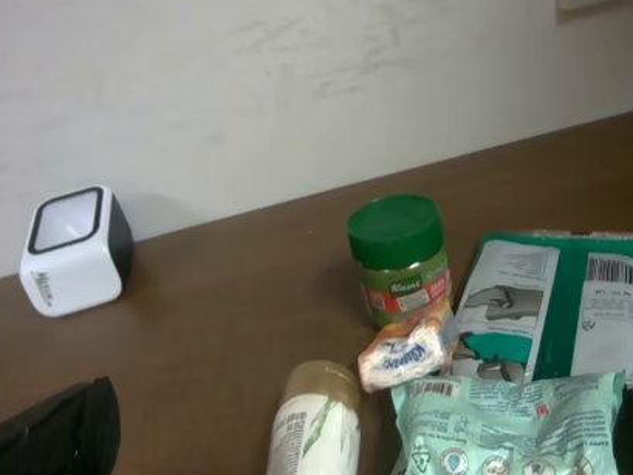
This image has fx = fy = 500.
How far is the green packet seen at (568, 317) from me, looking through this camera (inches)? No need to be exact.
12 inches

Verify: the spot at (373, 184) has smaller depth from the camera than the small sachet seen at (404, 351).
no

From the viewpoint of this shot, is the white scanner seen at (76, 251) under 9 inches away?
no

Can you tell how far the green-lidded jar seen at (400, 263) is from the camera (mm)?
332 millimeters

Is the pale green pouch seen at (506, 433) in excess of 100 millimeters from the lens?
yes

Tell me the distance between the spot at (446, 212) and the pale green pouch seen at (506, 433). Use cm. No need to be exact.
30 centimeters

